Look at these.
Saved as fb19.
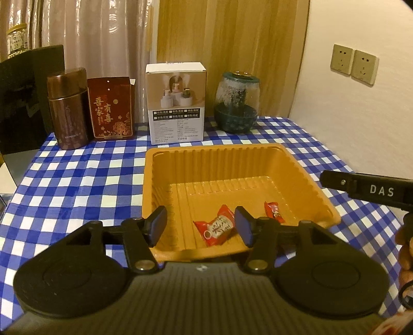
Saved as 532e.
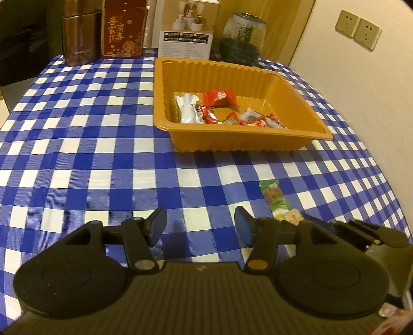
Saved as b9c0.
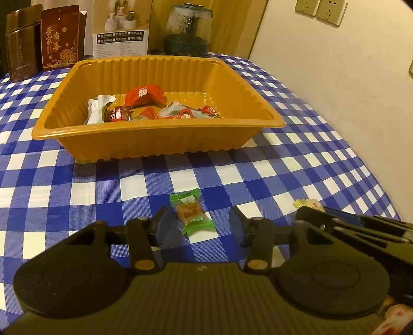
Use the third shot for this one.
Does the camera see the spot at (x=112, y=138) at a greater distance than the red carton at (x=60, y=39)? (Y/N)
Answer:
N
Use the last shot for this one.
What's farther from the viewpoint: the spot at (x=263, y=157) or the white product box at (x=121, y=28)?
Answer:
The white product box at (x=121, y=28)
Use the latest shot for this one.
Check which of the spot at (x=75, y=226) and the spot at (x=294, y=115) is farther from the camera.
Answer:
The spot at (x=294, y=115)
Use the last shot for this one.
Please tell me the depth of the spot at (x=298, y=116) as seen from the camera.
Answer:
392 mm
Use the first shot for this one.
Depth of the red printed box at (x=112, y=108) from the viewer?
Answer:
413 mm
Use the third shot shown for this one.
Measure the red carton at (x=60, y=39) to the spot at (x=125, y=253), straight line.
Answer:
483 mm
